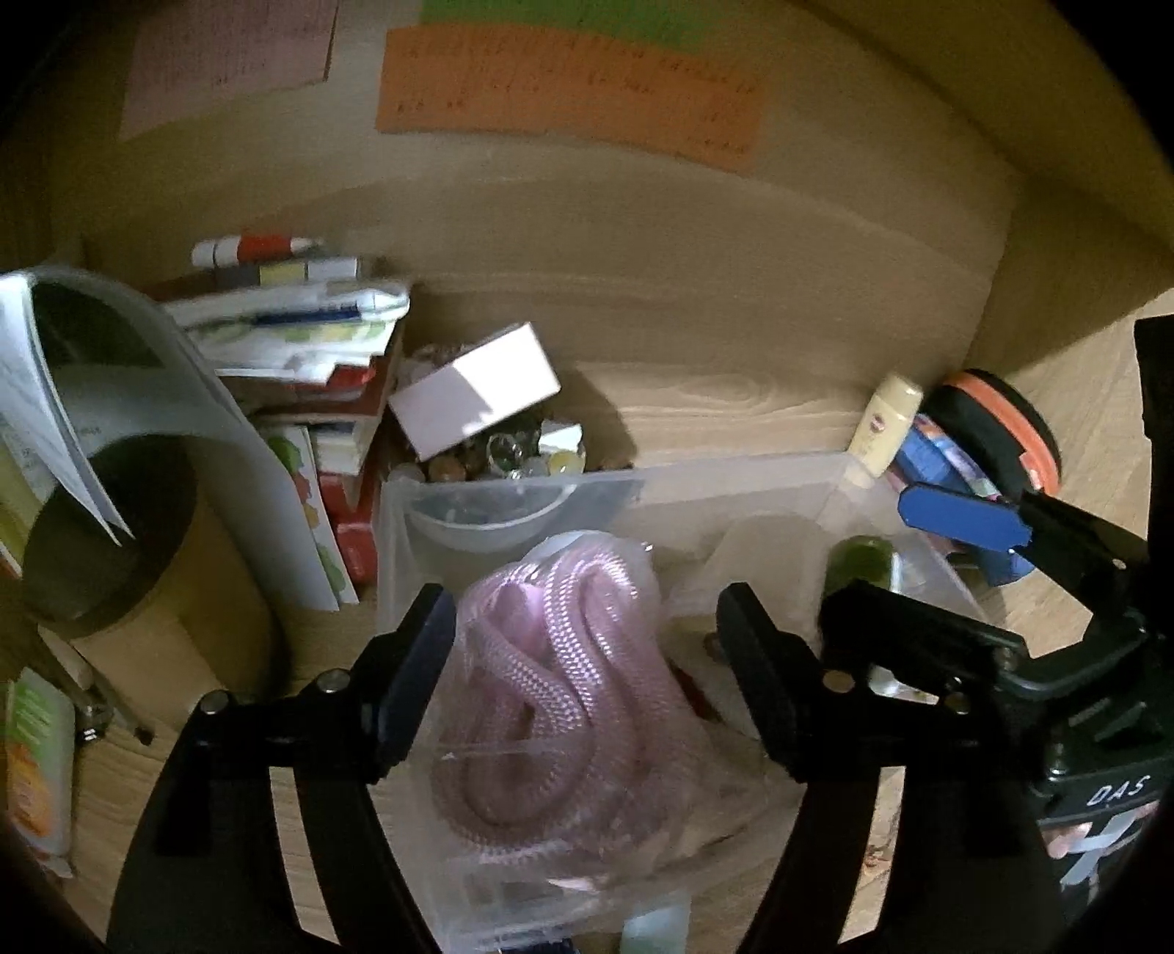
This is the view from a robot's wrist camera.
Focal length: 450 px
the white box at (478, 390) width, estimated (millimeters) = 34
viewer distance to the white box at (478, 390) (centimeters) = 19
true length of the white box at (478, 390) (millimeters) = 72
